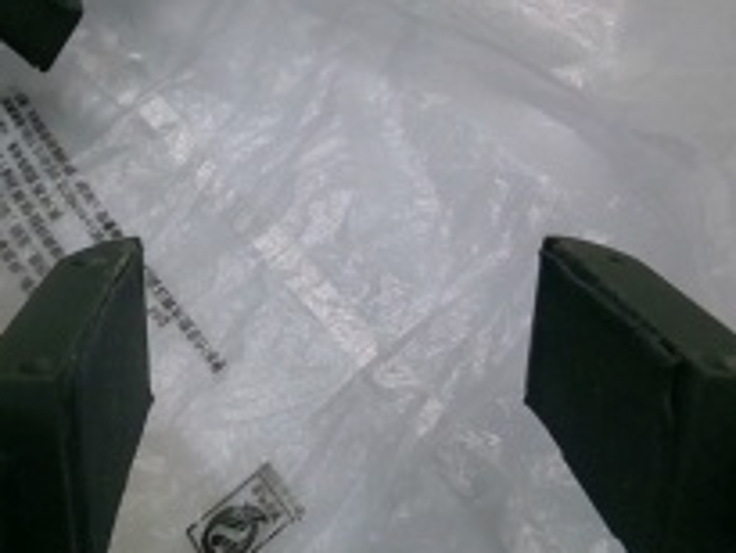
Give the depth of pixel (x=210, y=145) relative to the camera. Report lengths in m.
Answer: Pixel (x=210, y=145) sits about 0.209 m away.
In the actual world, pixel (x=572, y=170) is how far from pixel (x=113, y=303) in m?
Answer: About 0.135 m.
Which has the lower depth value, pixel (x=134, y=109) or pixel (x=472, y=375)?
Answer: That's pixel (x=472, y=375).
